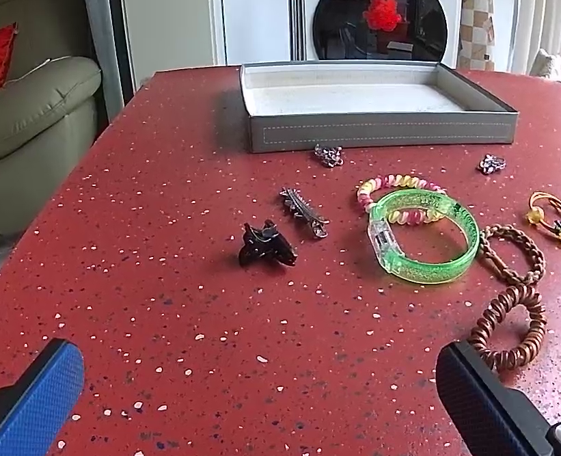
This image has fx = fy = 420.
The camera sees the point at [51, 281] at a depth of 0.255 m.
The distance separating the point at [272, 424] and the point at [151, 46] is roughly 1.194 m.
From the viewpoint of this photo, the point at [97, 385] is 0.191 m away.
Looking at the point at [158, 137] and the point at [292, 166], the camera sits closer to the point at [292, 166].
